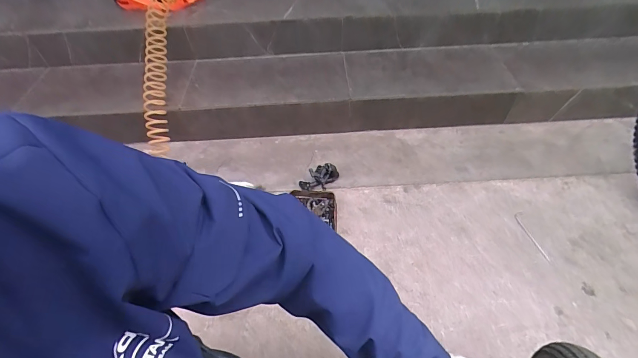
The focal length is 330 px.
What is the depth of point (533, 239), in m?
0.94
